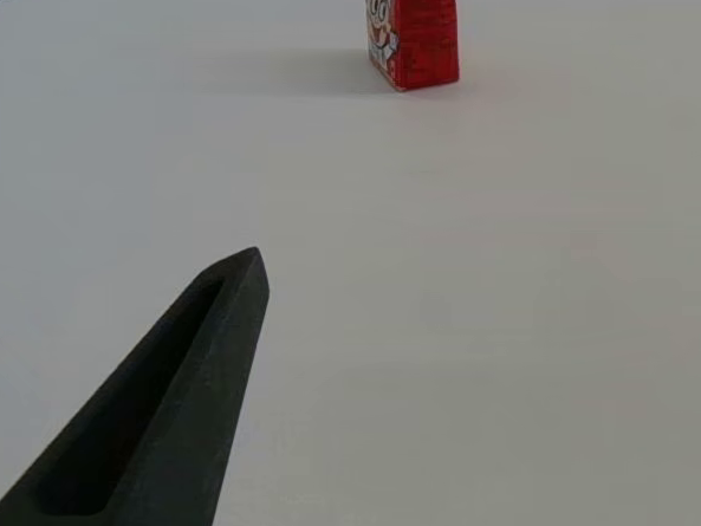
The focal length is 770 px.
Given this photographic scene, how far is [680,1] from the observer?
459 millimetres

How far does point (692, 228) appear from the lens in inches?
10.82

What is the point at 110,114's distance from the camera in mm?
387

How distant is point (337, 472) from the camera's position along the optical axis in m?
0.208

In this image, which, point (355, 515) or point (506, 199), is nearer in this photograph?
point (355, 515)

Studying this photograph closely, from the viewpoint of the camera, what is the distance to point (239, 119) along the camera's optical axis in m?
0.374

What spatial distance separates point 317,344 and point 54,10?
349 millimetres

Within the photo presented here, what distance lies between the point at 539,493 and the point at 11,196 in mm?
246

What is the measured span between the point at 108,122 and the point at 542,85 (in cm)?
20.6

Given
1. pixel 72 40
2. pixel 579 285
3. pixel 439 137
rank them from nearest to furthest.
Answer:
pixel 579 285, pixel 439 137, pixel 72 40

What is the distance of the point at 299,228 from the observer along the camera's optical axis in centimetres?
30.1

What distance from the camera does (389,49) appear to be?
1.239ft

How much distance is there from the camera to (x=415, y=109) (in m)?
0.370

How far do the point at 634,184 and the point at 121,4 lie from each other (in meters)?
0.346

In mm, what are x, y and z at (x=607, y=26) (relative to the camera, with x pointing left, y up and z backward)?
(-150, 140, -434)

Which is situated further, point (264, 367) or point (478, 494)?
point (264, 367)

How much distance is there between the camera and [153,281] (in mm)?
283

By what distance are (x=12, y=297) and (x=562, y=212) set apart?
197 millimetres

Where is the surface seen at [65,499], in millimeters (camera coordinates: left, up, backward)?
(28, -24, -83)

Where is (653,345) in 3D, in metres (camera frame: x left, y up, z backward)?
(-0.096, -0.026, -0.230)

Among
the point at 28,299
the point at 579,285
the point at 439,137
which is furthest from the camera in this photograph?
the point at 439,137

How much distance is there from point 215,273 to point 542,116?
10.65 inches

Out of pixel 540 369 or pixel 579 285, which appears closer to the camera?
pixel 540 369
